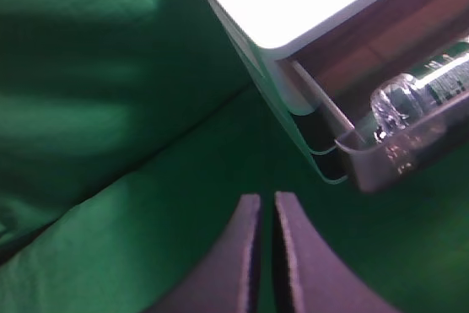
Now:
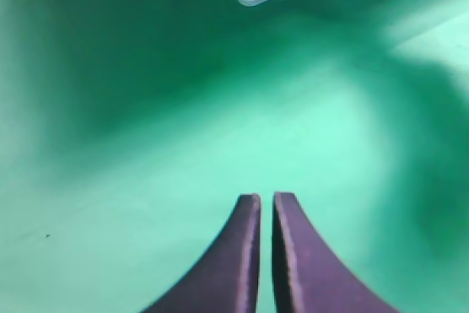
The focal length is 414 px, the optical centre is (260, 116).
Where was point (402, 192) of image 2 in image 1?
out of view
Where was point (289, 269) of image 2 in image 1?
on the gripper
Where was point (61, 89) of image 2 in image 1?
hidden
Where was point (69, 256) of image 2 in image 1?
out of view
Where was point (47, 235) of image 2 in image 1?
out of view
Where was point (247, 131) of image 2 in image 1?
out of view
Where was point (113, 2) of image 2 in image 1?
[211, 192]
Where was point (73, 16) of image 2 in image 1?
[180, 210]
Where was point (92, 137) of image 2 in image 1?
out of view
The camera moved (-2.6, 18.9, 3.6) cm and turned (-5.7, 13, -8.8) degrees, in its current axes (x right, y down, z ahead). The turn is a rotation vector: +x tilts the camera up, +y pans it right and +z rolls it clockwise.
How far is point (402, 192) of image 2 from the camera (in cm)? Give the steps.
Match in image 1: out of view, so can't triangulate
Estimated depth ~ 42.9 cm
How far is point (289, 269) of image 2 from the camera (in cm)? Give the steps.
Match in image 1: it moves with the camera, so can't triangulate
Estimated depth ~ 8.0 cm
